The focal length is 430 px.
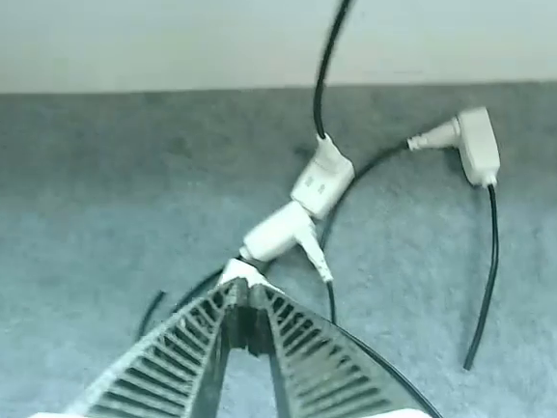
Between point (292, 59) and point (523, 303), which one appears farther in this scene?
point (292, 59)

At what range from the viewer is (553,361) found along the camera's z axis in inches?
10.72

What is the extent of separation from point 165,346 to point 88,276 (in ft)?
0.926

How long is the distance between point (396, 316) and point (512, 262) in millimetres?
88

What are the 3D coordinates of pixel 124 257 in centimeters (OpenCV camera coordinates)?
(-12.3, 3.9, 34.9)

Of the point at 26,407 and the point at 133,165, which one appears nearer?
the point at 26,407

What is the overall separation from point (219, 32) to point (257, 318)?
0.286m

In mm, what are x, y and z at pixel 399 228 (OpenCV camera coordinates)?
(90, 14, 323)

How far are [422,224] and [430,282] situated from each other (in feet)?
0.142

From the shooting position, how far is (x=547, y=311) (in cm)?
28.4

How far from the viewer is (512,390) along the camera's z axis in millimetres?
270

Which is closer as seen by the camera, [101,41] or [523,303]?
[523,303]

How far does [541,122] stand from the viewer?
1.108 feet

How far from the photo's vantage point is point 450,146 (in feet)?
1.113

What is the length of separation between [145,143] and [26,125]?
0.421 feet

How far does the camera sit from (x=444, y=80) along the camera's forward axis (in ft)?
1.193

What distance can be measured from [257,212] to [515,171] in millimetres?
197

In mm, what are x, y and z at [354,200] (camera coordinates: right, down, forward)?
(59, -7, 337)

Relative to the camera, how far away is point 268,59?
0.362 m

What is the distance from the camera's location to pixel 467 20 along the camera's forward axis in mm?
306

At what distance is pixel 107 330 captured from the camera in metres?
0.327
